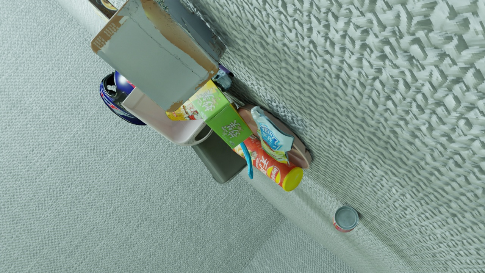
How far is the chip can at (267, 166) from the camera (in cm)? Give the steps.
Edges: (243, 141), (298, 183)
Physical size parallel to the image plane: about 18.9 cm
Size in the image = sqrt((298 - 243)^2 + (183 - 141)^2) = 69 px
Focal length: about 350 px
Depth = focal length * physical size / size in the image = 350 * 18.9 / 69 = 95.9 cm
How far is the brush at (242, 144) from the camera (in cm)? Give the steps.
Edges: (232, 103), (253, 178)
Physical size parallel to the image plane: about 20.1 cm
Size in the image = sqrt((253 - 232)^2 + (178 - 103)^2) = 78 px
Depth = focal length * physical size / size in the image = 350 * 20.1 / 78 = 90.2 cm
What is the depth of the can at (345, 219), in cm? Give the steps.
Edges: (345, 205), (345, 232)
Physical size parallel to the image plane: about 7.6 cm
Size in the image = 232 - 205 = 27 px
Depth = focal length * physical size / size in the image = 350 * 7.6 / 27 = 98.5 cm
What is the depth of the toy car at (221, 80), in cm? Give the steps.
Edges: (216, 73), (230, 87)
Physical size parallel to the image plane: about 4.5 cm
Size in the image = sqrt((230 - 216)^2 + (87 - 73)^2) = 20 px
Depth = focal length * physical size / size in the image = 350 * 4.5 / 20 = 78.8 cm
